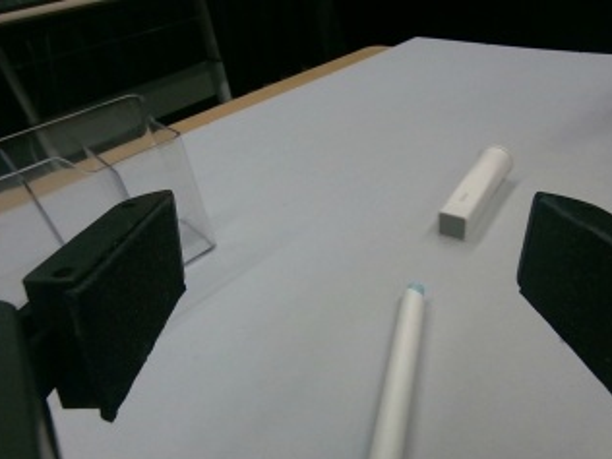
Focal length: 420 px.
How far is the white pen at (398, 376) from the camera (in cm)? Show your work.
Actual size ≈ 1.4 cm
Endpoints: (385, 374), (416, 379)
Size in pixels = √((416 − 385)² + (379 − 374)²) = 31 px
Distance = focal length × actual size / size in pixels = 420 × 1.4 / 31 = 19.0 cm
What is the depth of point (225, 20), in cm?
225.9
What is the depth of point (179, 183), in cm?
25.8
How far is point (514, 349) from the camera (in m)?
0.199
